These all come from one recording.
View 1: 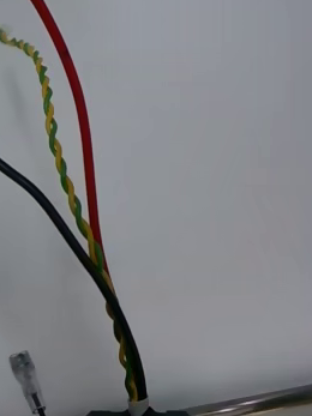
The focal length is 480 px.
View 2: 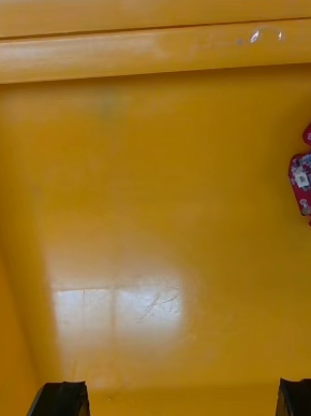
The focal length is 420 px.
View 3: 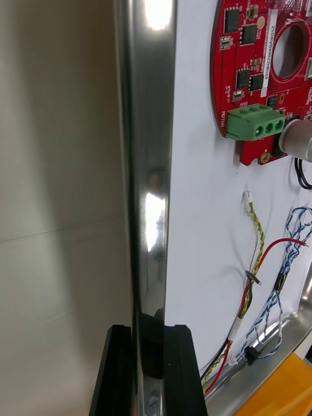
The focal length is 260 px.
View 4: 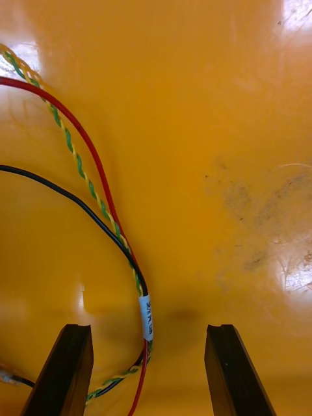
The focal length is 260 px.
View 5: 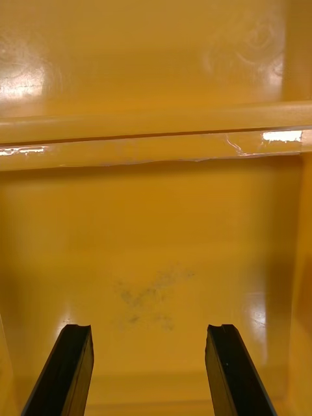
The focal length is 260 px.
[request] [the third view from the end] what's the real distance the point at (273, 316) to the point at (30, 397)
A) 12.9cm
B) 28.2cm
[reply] B
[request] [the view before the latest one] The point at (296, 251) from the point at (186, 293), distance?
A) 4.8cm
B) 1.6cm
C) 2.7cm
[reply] A
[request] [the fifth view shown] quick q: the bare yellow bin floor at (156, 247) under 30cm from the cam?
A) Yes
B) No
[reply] A
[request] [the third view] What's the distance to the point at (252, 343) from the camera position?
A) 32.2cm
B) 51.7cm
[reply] A
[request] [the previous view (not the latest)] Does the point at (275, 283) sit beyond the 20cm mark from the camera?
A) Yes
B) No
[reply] B
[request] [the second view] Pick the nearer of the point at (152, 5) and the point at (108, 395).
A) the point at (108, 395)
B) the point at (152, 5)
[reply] B
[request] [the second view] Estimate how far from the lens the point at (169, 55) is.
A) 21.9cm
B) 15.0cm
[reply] B
